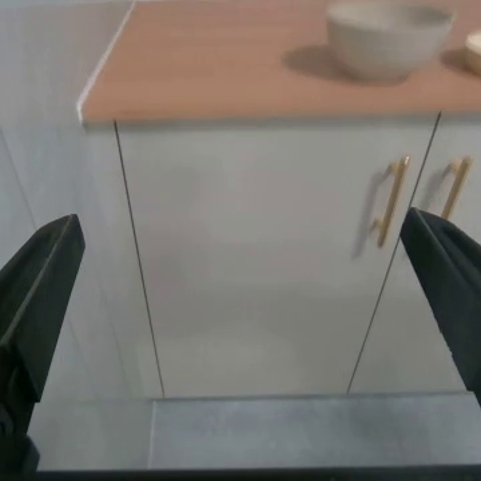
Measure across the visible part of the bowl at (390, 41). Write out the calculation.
True size ≈ 12.4 cm
Opposite edges: (329, 41), (442, 41)
Size in pixels = 442 - 329 = 113 px
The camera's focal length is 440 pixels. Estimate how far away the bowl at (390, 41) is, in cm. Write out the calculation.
Distance from the camera = focal length · true size / size in pixels = 440 · 12.4 / 113 = 48.3 cm
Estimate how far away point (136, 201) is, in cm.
58.5
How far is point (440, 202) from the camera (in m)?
0.614
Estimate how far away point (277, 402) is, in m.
1.051
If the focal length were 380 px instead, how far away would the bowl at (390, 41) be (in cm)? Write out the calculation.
Distance from the camera = focal length · true size / size in pixels = 380 · 12.4 / 113 = 41.7 cm
